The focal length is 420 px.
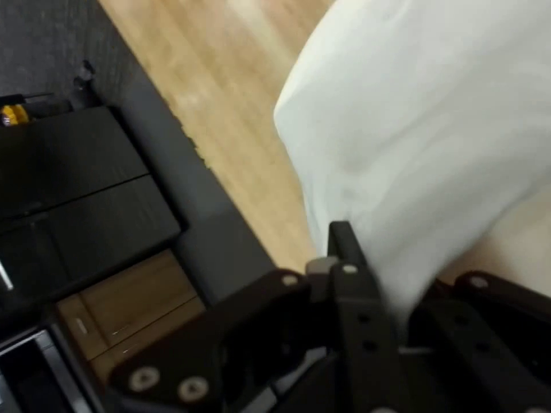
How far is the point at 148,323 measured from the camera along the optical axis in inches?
87.26

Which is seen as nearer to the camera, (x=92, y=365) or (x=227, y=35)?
(x=227, y=35)

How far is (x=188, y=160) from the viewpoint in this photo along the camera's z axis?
2161mm

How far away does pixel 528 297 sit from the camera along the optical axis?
4.38 inches

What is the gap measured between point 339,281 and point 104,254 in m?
2.170

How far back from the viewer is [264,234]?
0.500m

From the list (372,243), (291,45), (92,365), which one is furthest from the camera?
(92,365)

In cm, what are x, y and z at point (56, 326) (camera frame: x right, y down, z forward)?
(-102.2, 56.2, 197.9)

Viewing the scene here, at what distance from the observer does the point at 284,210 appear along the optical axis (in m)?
0.460

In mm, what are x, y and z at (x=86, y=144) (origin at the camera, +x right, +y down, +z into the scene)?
(-1032, -341, 2319)

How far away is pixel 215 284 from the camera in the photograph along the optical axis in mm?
2437

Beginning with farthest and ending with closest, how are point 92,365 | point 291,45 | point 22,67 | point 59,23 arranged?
point 22,67
point 59,23
point 92,365
point 291,45

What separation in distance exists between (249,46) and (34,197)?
195.9 cm

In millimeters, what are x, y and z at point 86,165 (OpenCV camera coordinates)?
(-1003, -219, 2255)

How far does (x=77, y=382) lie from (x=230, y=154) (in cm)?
196.3

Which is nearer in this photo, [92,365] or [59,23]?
[92,365]

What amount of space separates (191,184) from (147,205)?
316 millimetres

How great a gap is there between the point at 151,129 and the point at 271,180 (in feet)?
6.514

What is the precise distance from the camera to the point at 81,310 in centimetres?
205.5

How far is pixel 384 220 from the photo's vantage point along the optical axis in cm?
13.6

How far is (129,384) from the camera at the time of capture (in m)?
0.081

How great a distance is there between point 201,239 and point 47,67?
1695 mm

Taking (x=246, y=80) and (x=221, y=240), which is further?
(x=221, y=240)
